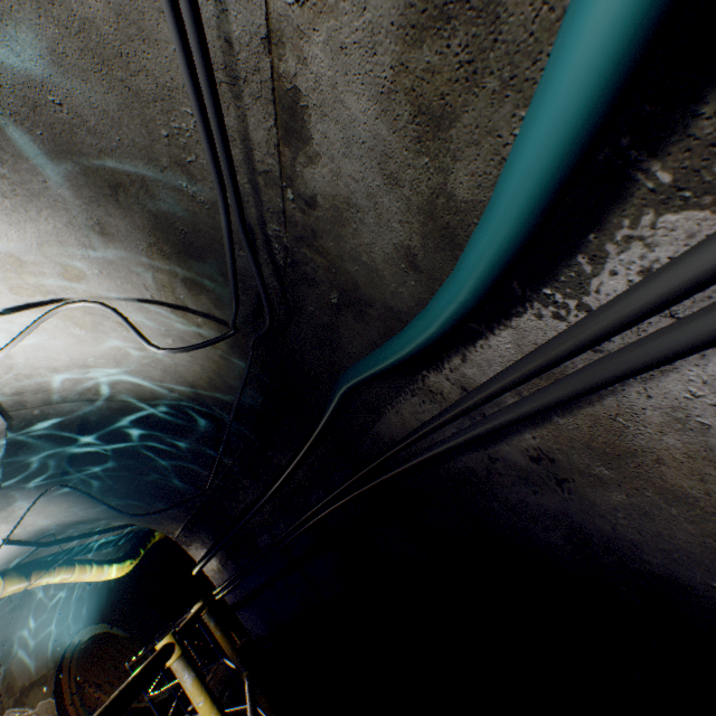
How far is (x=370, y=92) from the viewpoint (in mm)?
881

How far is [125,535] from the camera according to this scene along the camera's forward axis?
962 cm

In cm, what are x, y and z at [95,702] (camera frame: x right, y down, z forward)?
(-575, 754, 784)

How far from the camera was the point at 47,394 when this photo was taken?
358 cm

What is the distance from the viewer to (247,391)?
3.44 meters

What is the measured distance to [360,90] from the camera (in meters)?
0.90

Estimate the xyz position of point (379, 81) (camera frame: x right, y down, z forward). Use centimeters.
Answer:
(5, -65, 84)

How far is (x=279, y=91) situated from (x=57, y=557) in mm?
9933

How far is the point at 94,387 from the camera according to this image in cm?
371

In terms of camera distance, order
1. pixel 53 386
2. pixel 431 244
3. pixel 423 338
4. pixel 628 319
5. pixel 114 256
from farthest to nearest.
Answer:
pixel 53 386, pixel 114 256, pixel 423 338, pixel 431 244, pixel 628 319

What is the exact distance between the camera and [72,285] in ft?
8.30

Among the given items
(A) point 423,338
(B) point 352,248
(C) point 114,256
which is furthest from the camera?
(C) point 114,256

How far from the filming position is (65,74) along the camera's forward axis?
134 centimetres

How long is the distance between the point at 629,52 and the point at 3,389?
4.62m

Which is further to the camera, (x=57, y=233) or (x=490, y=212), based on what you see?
(x=57, y=233)

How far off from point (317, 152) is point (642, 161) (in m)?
0.90

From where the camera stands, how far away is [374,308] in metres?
1.62

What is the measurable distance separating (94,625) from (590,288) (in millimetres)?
13687

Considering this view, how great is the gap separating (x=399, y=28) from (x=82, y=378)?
407 cm

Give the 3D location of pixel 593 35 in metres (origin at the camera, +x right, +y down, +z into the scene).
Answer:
(0.27, -0.37, 0.41)

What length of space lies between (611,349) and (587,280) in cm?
19

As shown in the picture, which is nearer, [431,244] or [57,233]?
[431,244]
